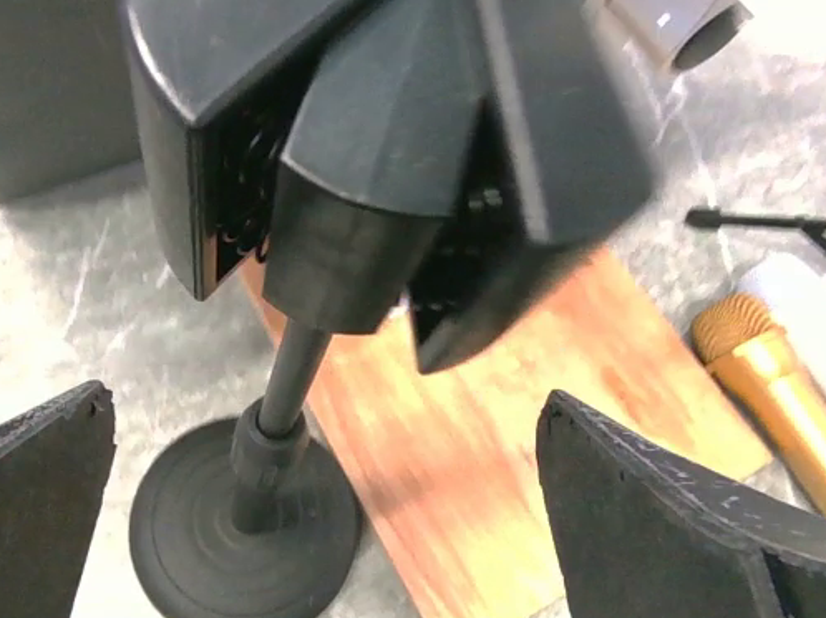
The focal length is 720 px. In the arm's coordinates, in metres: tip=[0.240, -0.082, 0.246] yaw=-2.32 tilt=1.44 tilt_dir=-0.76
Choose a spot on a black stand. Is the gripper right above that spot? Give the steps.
Black stand: pixel (241, 589)
Where the gripper would land: (325, 399)
Error right in the picture ≈ -0.020 m
Error up in the picture ≈ 0.003 m
Picture right, in the arm's axes = (cos(yaw), sin(yaw)) = (cos(-2.32), sin(-2.32)) = (-0.681, -0.732)
Picture up, in the arm's axes = (-sin(yaw), cos(yaw)) = (0.732, -0.681)
Move = error right × picture right + error up × picture up = -0.020 × (-0.681, -0.732) + 0.003 × (0.732, -0.681) = (0.016, 0.013) m
New position = tip + move = (0.240, -0.082) + (0.016, 0.013) = (0.256, -0.069) m
Distance to move = √(0.016² + 0.013²) = 0.021 m
Lined up (within 0.02 m)? 0.021 ≥ 0.02, so no
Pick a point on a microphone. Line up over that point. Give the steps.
Microphone: pixel (740, 337)
Where the gripper would land: (325, 399)
Error right in the picture ≈ 0.248 m
Error up in the picture ≈ 0.142 m
Picture right, in the arm's axes = (cos(yaw), sin(yaw)) = (cos(-2.32), sin(-2.32)) = (-0.681, -0.732)
Picture up, in the arm's axes = (-sin(yaw), cos(yaw)) = (0.732, -0.681)
Move = error right × picture right + error up × picture up = 0.248 × (-0.681, -0.732) + 0.142 × (0.732, -0.681) = (-0.065, -0.278) m
New position = tip + move = (0.240, -0.082) + (-0.065, -0.278) = (0.175, -0.360) m
Distance to move = √((-0.065)² + (-0.278)²) = 0.285 m
Lined up before the move (within 0.02 m)? 0.285 ≥ 0.02, so no
